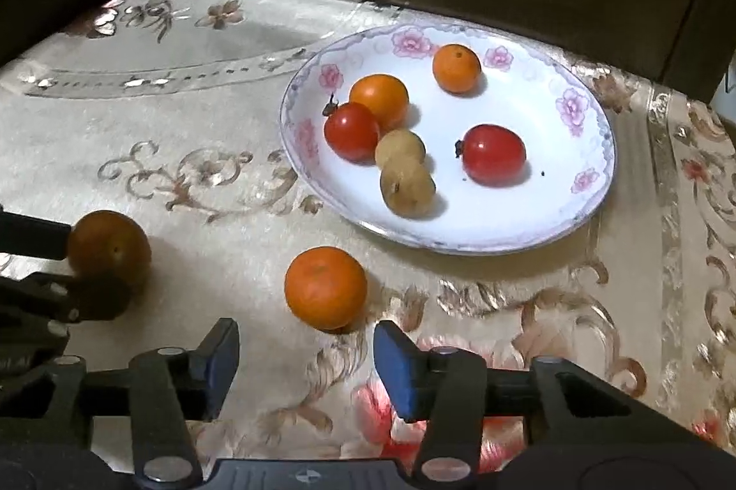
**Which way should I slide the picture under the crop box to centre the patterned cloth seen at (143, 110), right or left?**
right

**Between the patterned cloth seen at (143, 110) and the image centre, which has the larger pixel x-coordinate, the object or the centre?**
the centre

